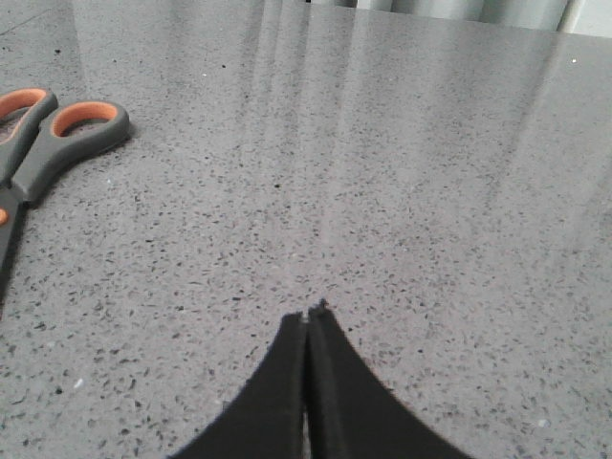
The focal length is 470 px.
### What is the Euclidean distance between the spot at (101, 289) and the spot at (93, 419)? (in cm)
5.3 cm

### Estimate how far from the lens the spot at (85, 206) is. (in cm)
21.5 cm

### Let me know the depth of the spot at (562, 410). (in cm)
15.5 cm

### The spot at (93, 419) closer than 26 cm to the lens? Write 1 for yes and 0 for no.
1

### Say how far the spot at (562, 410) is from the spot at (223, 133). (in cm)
22.0 cm

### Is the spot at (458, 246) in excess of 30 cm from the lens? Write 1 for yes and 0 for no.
0

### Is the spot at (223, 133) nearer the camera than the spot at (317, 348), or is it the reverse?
The spot at (317, 348)

